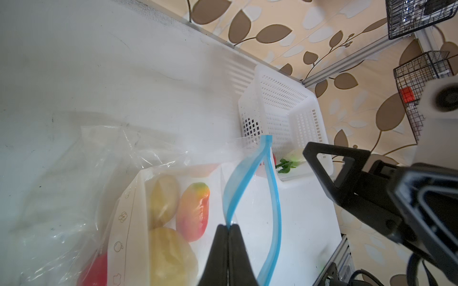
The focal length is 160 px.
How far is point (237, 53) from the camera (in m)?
0.50
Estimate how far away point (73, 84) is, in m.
0.22
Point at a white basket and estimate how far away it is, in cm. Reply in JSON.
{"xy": [279, 108], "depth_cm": 58.2}
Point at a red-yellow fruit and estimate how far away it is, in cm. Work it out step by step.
Position in the image: (193, 206)
Endpoints: (177, 210), (208, 213)
Span in the image = √((208 - 177)² + (213 - 210)²) = 31 px
Real span ≈ 4.5 cm
Distance from the camera = focal length × real span / span in the image = 160 × 4.5 / 31 = 23.2 cm
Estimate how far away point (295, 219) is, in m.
0.51
